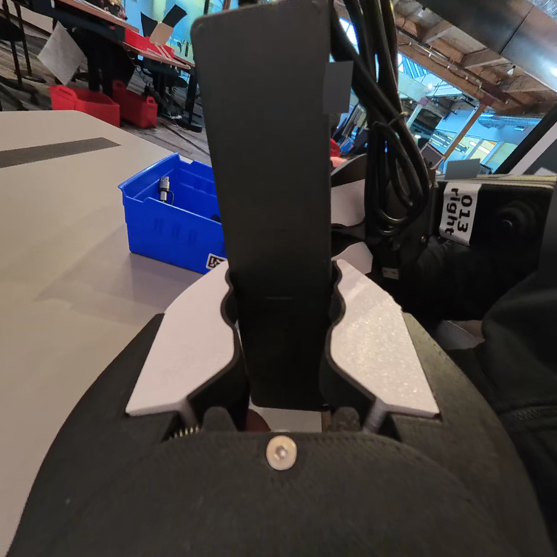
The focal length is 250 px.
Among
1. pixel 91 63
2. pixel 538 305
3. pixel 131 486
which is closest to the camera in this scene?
pixel 131 486

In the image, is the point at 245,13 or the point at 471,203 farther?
the point at 471,203

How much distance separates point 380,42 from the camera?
0.300ft

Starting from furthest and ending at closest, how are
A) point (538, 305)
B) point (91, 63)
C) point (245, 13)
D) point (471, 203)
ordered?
point (91, 63)
point (538, 305)
point (471, 203)
point (245, 13)

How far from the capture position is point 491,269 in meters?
0.34

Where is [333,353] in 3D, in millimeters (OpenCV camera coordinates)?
(17, 23, 74)

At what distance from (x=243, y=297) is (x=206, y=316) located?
2.9 centimetres

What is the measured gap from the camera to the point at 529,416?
0.19 meters

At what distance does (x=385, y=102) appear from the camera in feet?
0.29

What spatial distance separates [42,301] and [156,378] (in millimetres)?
300

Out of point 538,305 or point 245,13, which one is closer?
point 245,13

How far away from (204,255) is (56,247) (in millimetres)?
186

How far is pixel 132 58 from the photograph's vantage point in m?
2.36

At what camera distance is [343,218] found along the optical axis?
0.506 ft

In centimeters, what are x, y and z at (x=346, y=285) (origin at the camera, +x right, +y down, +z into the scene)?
(2.9, 0.3, 10.4)

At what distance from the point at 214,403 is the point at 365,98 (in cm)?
11.7

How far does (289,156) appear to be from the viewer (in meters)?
0.09

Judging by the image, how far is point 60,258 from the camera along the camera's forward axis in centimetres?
32.1

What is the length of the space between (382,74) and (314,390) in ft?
0.47

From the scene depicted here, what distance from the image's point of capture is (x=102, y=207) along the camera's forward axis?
0.43 metres

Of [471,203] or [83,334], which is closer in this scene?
[471,203]

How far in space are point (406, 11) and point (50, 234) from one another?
285.85 inches

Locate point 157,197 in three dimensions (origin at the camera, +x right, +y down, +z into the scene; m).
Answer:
(-0.205, -0.137, 0.426)
